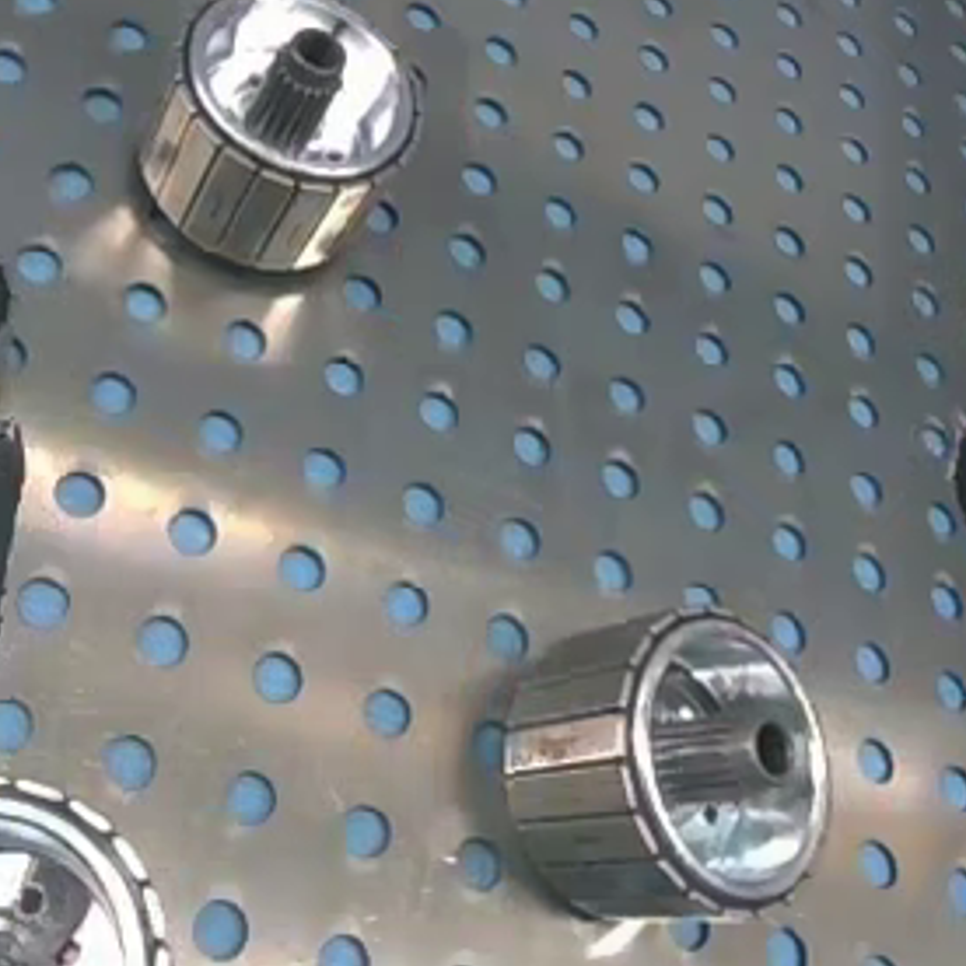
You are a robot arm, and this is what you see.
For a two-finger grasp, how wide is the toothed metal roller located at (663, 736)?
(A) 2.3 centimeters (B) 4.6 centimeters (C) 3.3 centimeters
(B) 4.6 centimeters
